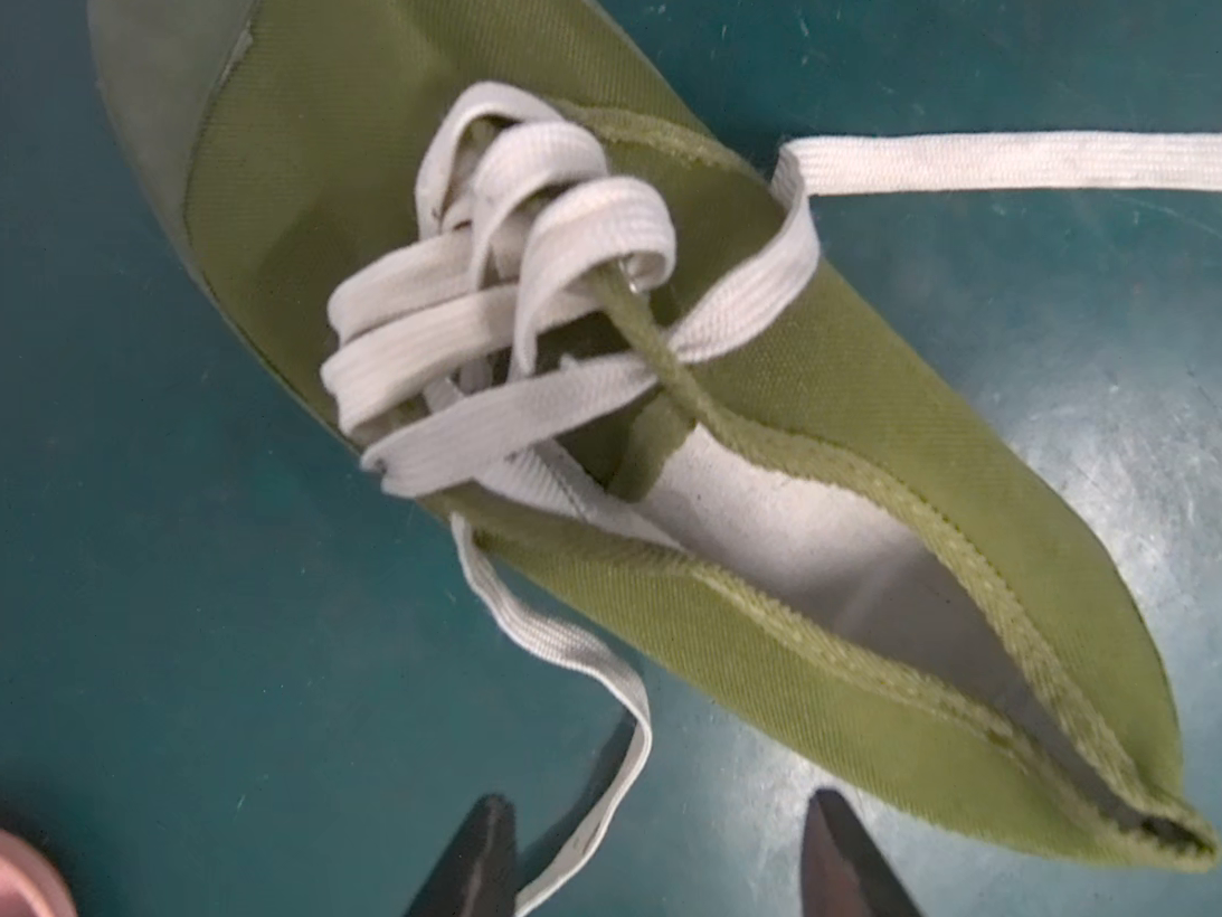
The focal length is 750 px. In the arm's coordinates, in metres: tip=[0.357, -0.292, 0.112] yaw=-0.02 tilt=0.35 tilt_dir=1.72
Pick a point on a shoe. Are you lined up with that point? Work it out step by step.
Shoe: pixel (536, 293)
Spot straight below the gripper: (680, 582)
Error right in the image ≈ -0.018 m
Error up in the image ≈ 0.067 m
Image right, in the arm's axes = (cos(yaw), sin(yaw)) = (cos(-0.02), sin(-0.02)) = (1.000, -0.020)
Image up, in the arm's axes = (-sin(yaw), cos(yaw)) = (0.020, 1.000)
Move = error right × image right + error up × image up = -0.018 × (1.000, -0.020) + 0.067 × (0.020, 1.000) = (-0.017, 0.067) m
New position = tip + move = (0.357, -0.292) + (-0.017, 0.067) = (0.340, -0.225) m
Distance to move = √((-0.017)² + 0.067²) = 0.069 m
Lined up (within 0.02 m)? 0.069 ≥ 0.02, so no
